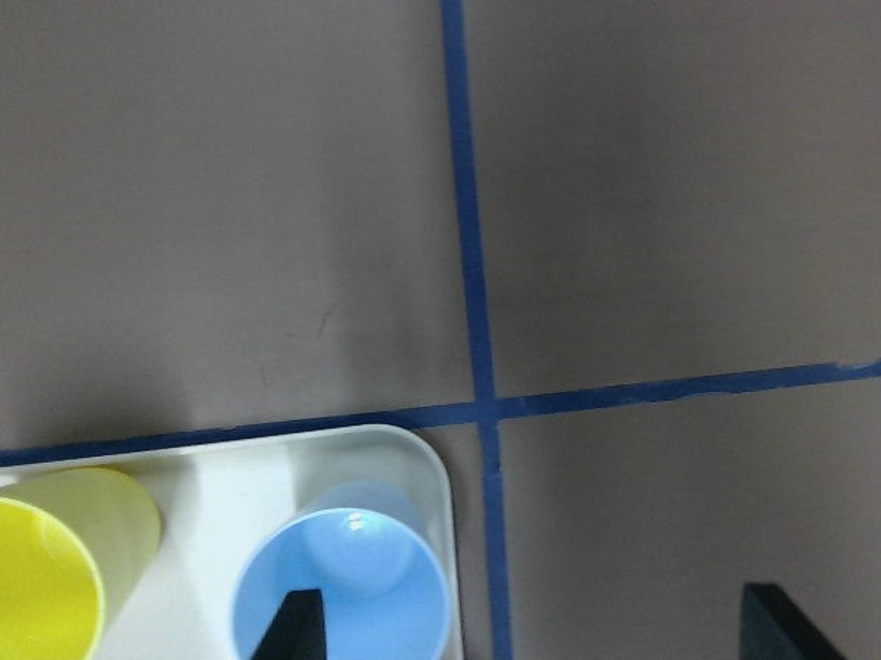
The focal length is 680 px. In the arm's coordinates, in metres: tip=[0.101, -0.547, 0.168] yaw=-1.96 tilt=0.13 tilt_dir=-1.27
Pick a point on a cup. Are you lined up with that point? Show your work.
Cup: at (80, 529)
Spot straight below the gripper: (469, 467)
Error right in the picture ≈ -0.145 m
Error up in the picture ≈ -0.003 m
Picture right, in the arm's axes = (cos(yaw), sin(yaw)) = (cos(-1.96), sin(-1.96)) = (-0.379, -0.925)
Picture up, in the arm's axes = (-sin(yaw), cos(yaw)) = (0.925, -0.379)
Move = error right · picture right + error up · picture up = -0.145 · (-0.379, -0.925) + (-0.003) · (0.925, -0.379) = (0.052, 0.135) m
New position = tip + move = (0.101, -0.547) + (0.052, 0.135) = (0.153, -0.412) m
Length of the move = √(0.052² + 0.135²) = 0.145 m
Lined up (within 0.02 m)? 0.145 ≥ 0.02, so no
